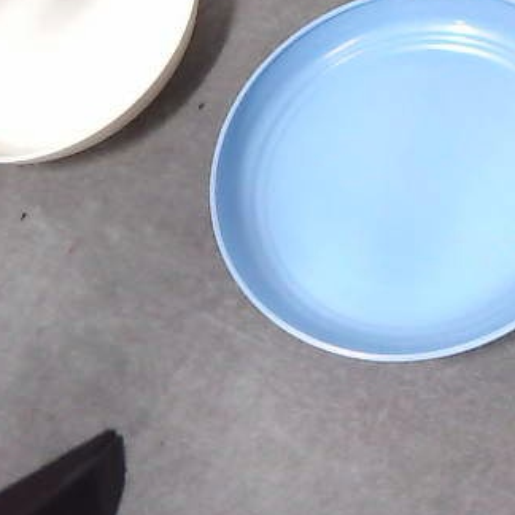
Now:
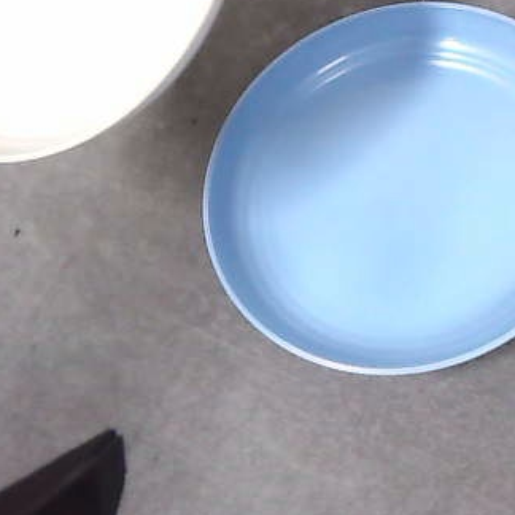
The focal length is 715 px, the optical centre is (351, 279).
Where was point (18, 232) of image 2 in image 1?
[24, 216]
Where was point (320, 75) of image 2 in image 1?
[329, 58]
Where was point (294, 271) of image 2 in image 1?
[302, 256]
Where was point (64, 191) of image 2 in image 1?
[71, 175]
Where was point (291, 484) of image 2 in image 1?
[297, 469]
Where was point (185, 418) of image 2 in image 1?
[191, 403]
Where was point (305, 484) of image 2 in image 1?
[312, 469]
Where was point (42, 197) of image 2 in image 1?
[48, 181]
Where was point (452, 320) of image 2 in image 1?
[460, 306]
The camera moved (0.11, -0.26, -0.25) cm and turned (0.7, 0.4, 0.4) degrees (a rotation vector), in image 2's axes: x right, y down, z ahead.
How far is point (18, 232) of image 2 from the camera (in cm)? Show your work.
In image 1: (24, 216)
Lens distortion: small
Corrected for the turn = (24, 216) rotated by (-0.7, -0.4, -0.4) degrees = (18, 227)
Shift in y = 227 − 232 = -5 px, too small to triangulate
Estimated depth ≈ 41.8 cm
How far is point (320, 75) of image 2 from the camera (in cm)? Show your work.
In image 1: (329, 58)
Lens distortion: small
Corrected for the turn = (329, 58) rotated by (-0.7, -0.4, -0.4) degrees = (323, 68)
Shift in y = 68 − 75 = -7 px, too small to triangulate
Estimated depth ≈ 39.4 cm
